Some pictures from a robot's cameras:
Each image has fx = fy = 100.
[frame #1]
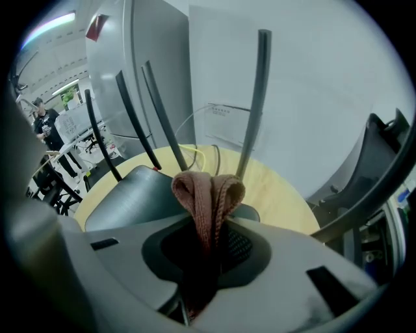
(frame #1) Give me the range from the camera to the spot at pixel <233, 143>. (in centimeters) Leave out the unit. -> 52.8
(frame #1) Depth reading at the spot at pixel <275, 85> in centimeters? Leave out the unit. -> 27.5
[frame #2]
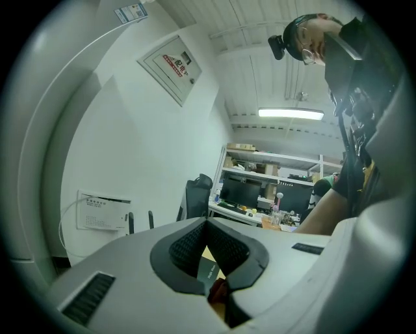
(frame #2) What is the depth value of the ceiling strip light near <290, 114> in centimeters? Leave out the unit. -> 124.0
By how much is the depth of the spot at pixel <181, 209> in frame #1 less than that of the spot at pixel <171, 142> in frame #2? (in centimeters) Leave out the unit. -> 59.1
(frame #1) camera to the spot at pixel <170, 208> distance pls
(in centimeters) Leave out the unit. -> 12.4
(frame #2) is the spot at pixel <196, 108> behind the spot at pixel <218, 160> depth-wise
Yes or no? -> No.
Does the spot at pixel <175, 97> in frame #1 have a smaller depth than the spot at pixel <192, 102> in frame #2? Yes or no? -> Yes.
